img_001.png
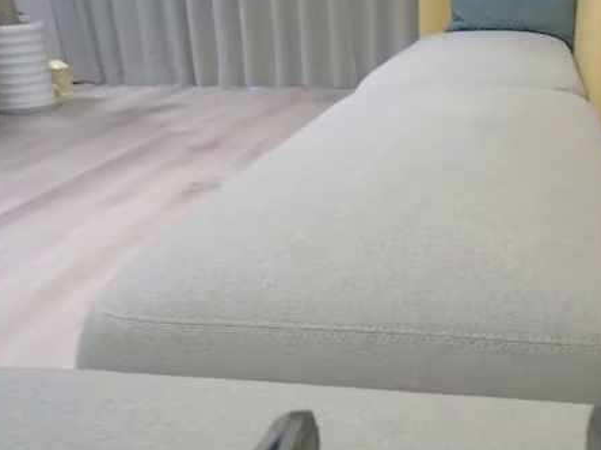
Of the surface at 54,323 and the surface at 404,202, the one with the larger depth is the surface at 54,323.
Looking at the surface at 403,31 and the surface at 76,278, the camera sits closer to the surface at 76,278.
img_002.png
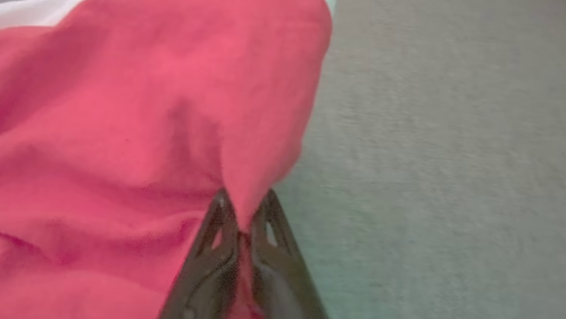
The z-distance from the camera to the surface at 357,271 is 0.18 m.
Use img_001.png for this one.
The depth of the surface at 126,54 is 4.13 m.
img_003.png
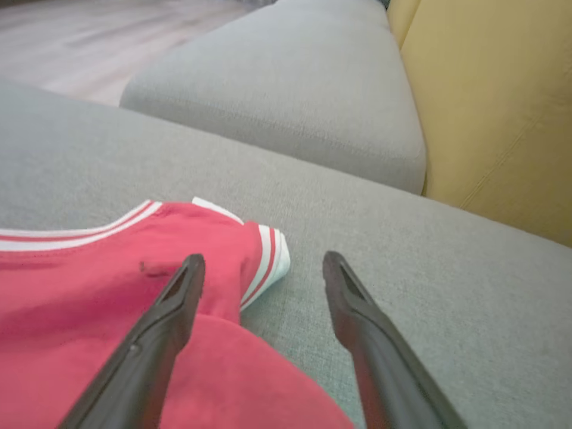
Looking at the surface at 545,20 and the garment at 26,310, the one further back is the surface at 545,20.
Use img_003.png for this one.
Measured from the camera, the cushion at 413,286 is 0.22 m away.
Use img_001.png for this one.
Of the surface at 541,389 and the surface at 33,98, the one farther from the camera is the surface at 33,98.
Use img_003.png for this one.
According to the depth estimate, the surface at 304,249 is 0.22 m from the camera.
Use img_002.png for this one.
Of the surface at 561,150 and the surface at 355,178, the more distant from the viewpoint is the surface at 561,150.
